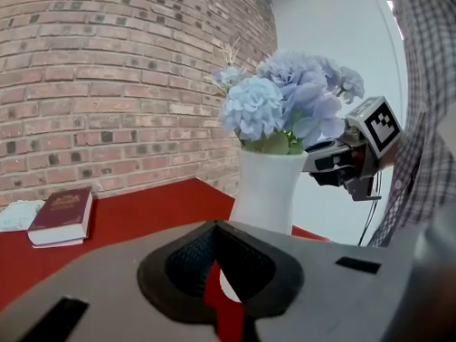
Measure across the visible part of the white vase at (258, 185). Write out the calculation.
True size ≈ 5.4 cm
Opposite edges: (239, 181), (293, 192)
Size in pixels = √((293 - 239)² + (192 - 181)²) = 55 px
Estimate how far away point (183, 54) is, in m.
0.54
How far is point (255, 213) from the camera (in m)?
0.12
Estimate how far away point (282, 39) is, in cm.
101.4
